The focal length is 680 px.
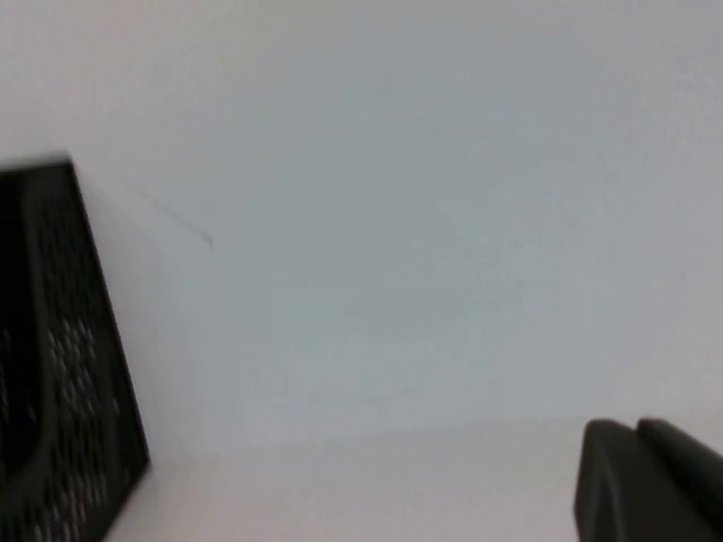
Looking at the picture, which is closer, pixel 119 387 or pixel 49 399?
pixel 49 399

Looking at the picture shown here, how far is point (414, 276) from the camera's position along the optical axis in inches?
22.89

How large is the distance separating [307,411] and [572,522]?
9.89 inches

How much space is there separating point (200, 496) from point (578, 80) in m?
0.45

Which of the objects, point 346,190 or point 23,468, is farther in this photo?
point 346,190

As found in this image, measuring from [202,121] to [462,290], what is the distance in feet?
0.84

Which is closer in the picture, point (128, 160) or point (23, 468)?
point (23, 468)

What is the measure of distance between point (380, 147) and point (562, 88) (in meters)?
0.14

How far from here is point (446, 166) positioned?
0.55m

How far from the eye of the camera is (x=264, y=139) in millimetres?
551

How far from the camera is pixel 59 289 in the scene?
533mm

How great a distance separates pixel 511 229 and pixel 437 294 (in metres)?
0.08

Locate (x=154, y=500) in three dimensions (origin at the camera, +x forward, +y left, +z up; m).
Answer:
(0.575, 0.171, -0.179)

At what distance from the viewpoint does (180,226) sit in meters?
0.58

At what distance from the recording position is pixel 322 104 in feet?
1.76

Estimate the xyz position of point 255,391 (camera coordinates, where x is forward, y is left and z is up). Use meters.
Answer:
(0.626, 0.094, -0.096)

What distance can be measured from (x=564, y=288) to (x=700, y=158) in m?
0.14

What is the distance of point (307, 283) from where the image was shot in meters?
0.59

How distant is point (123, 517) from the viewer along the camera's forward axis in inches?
22.03

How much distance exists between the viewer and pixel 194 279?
59.5cm

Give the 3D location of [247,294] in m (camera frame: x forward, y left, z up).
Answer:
(0.596, 0.097, -0.007)
